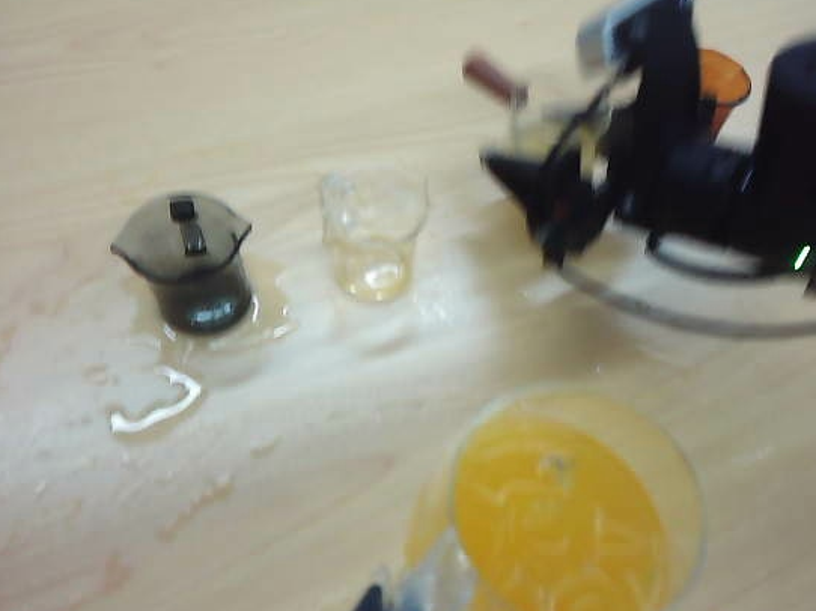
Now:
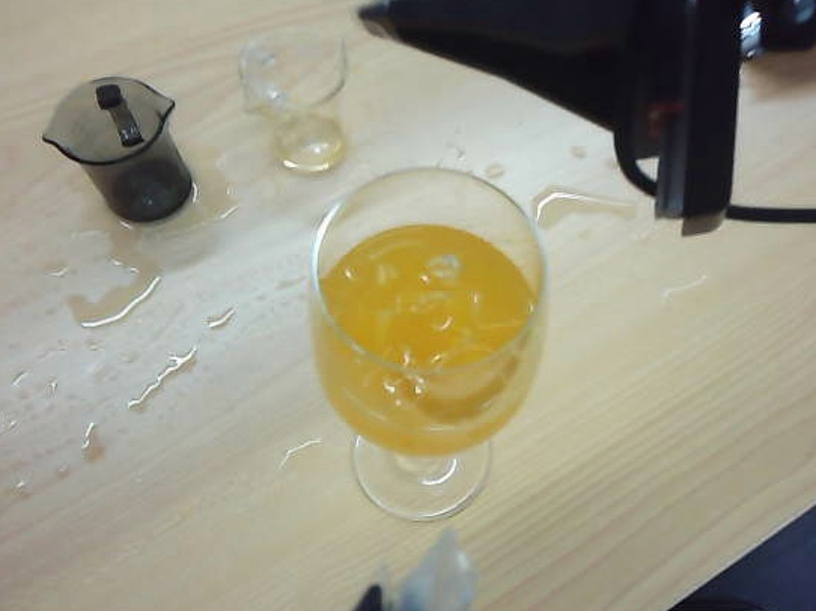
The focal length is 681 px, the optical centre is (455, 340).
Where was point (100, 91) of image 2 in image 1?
[173, 205]
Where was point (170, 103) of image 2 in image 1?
[248, 226]
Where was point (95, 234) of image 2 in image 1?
[143, 341]
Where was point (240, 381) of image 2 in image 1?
[277, 518]
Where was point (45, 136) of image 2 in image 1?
[114, 245]
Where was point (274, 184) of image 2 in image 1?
[332, 308]
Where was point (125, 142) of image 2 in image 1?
[188, 252]
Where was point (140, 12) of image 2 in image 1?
[215, 122]
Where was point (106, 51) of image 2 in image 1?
[176, 156]
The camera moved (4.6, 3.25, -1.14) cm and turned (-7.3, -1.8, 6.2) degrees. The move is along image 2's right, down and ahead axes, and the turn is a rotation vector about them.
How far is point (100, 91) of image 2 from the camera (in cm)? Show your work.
Same point in image 1: (173, 205)
Lens distortion: small
Corrected for the turn = (173, 205) rotated by (7.3, 1.8, -6.2) degrees = (172, 146)
Shift in x = 172 - 100 = 72 px
Pixels from centre = 172 - 455 = -283 px
Depth = (focal length * move right - pixels from centre * move ahead) / shift = (681 * 4.6 - (-283) * (-1.14)) / 72 = (3132.6 - 322.62) / 72 = 2809.98 / 72 = 39.0 cm
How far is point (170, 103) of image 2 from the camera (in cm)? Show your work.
Same point in image 1: (248, 226)
Lens distortion: small
Corrected for the turn = (248, 226) rotated by (7.3, 1.8, -6.2) degrees = (250, 159)
Shift in x = 250 - 170 = 80 px
Pixels from centre = 250 - 455 = -205 px
Depth = (focal length * move right - pixels from centre * move ahead) / shift = (681 * 4.6 - (-205) * (-1.14)) / 80 = (3132.6 - 233.7) / 80 = 2898.9 / 80 = 36.2 cm
